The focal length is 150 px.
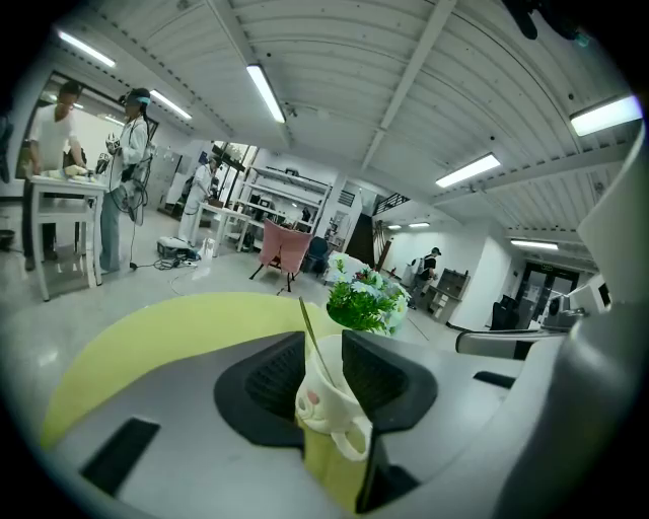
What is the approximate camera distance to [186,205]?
6.765 ft

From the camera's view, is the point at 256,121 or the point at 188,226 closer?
the point at 188,226

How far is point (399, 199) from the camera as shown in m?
4.528

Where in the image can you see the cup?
[331,403]

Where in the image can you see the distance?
[128,173]

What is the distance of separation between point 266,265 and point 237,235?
7.092 feet

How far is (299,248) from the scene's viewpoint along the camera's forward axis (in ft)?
6.628

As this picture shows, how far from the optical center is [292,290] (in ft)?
7.434

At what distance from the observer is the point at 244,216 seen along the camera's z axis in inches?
110.89

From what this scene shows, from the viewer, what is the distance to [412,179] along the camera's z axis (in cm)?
330.4

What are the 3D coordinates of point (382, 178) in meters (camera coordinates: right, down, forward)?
(1.560, -2.063, 3.631)

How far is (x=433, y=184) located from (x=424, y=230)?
8.897 ft

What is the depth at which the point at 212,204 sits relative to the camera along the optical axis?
89.13 inches

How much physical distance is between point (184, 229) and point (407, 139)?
420.4 cm

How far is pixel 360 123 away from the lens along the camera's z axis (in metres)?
2.029

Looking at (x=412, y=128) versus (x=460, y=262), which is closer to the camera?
(x=412, y=128)

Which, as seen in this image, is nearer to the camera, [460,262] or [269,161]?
[460,262]

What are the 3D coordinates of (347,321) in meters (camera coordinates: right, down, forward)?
(0.042, 0.110, 0.251)

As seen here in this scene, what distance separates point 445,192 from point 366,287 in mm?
4424

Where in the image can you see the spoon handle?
[310,331]
